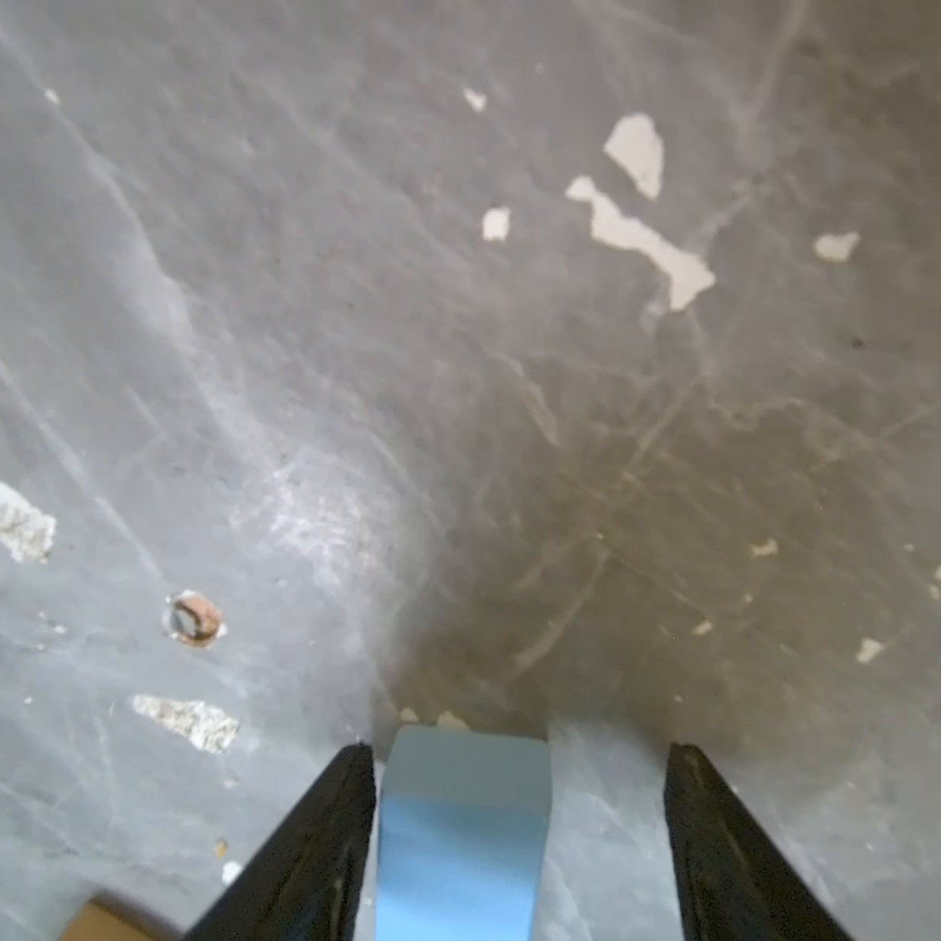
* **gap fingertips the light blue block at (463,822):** 12 mm
